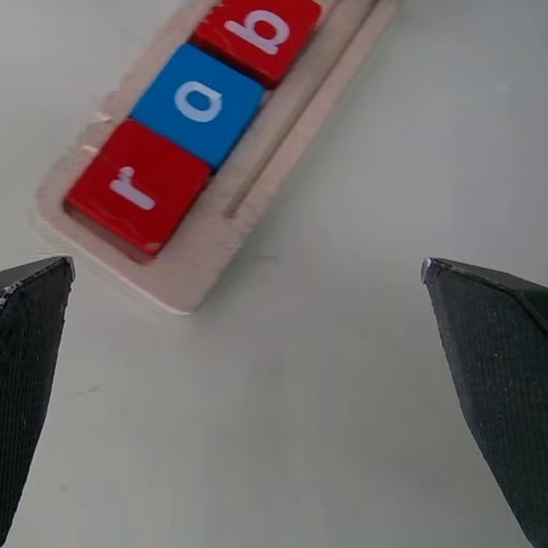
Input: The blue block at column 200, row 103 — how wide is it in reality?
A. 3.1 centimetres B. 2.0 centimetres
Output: A. 3.1 centimetres
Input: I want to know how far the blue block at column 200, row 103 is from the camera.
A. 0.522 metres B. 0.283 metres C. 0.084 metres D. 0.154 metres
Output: D. 0.154 metres
